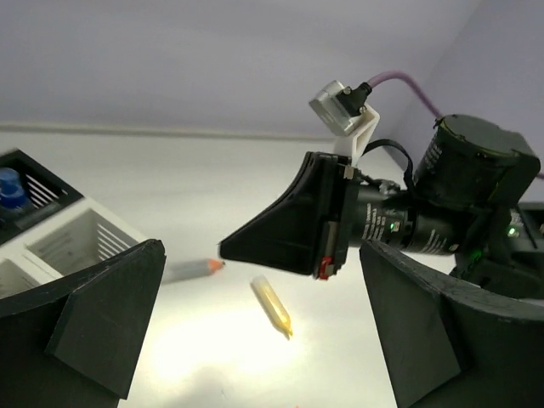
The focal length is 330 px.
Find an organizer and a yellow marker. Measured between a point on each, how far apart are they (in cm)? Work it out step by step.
Organizer: pixel (69, 234), depth: about 35.4 cm
Yellow marker: pixel (265, 293), depth: about 50.5 cm
Gap in the image plane: about 23.1 cm
Depth gap = 50.5 - 35.4 = 15.1 cm
Total distance = sqrt(gap in the image plane^2 + depth gap^2) = sqrt(23.1^2 + 15.1^2) = 27.6 cm
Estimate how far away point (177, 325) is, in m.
0.439
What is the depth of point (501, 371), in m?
0.061
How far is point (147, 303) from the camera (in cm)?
13.4
